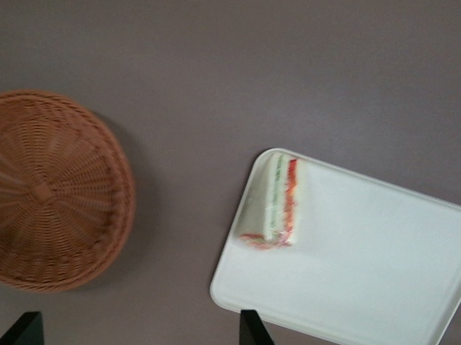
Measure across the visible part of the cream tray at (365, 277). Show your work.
Actual size: about 26.7 cm
Edge pixels: (321, 338), (372, 178)
Size in pixels = sqrt((372 - 321)^2 + (338 - 178)^2) = 168 px
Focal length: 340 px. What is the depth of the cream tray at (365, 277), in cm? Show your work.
Depth = focal length * actual size / size in pixels = 340 * 26.7 / 168 = 54.0 cm
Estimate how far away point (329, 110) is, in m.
0.489
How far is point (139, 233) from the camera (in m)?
0.536
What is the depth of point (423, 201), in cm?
50.3
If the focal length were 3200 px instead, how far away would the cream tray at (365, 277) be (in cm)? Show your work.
Depth = focal length * actual size / size in pixels = 3200 * 26.7 / 168 = 508.6 cm
